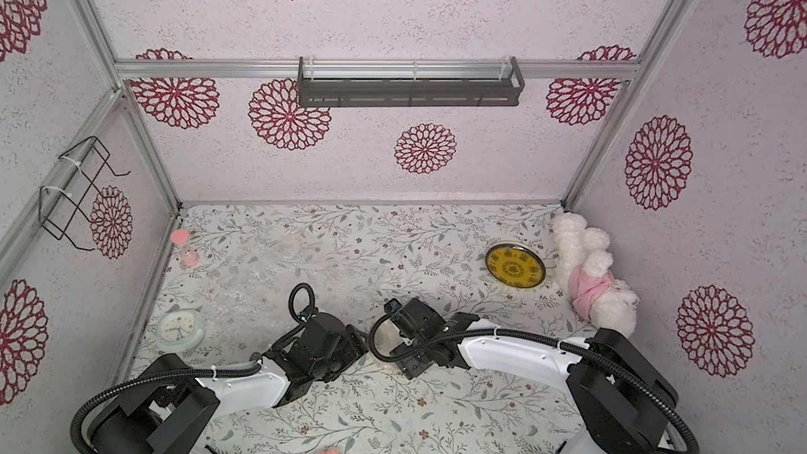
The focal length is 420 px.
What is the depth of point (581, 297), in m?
0.952
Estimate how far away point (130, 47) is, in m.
0.921
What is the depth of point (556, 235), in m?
1.058
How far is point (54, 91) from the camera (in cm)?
78.0
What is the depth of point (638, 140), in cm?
99.5
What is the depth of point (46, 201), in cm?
72.5
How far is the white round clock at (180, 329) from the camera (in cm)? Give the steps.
Edges: (156, 329), (203, 329)
Actual size ≈ 11.2 cm
Apparent size = 203 - 156 = 47 px
Distance = focal length * actual size / apparent size = 420 * 11.2 / 47 = 100.1 cm
